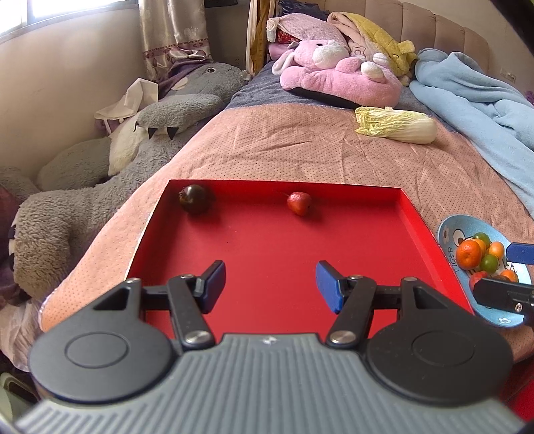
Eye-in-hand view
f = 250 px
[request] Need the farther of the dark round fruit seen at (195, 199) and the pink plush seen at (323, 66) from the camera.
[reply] pink plush
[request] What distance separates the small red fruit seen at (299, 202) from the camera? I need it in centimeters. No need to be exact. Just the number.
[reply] 31
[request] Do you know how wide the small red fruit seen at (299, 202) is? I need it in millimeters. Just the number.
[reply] 30
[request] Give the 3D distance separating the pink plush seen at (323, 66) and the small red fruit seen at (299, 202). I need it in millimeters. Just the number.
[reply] 528
